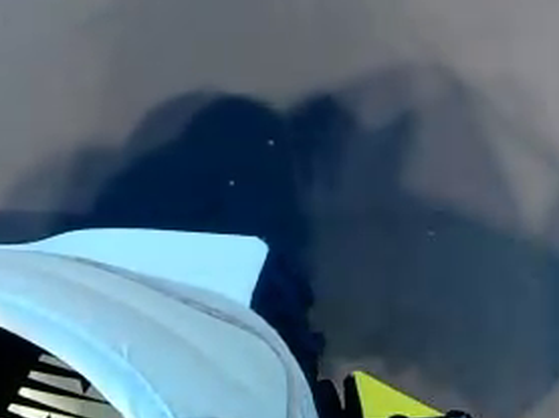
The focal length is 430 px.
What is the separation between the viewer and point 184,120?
16.5cm

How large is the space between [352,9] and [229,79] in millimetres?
60

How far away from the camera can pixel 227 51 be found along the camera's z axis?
6.47 inches

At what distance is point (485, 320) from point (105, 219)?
6.70 inches

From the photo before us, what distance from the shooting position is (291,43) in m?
0.165

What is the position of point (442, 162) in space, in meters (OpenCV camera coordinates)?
(0.068, -0.020, 0.169)

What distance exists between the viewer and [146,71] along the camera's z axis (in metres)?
0.163

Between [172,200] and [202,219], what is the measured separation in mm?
14

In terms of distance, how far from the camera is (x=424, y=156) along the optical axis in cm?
16.9

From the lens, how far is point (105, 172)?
16.4 centimetres

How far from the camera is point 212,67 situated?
164 mm

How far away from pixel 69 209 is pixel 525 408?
0.237 meters

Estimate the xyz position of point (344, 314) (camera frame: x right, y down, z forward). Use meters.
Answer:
(0.026, 0.043, 0.170)

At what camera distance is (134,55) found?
16.3 centimetres
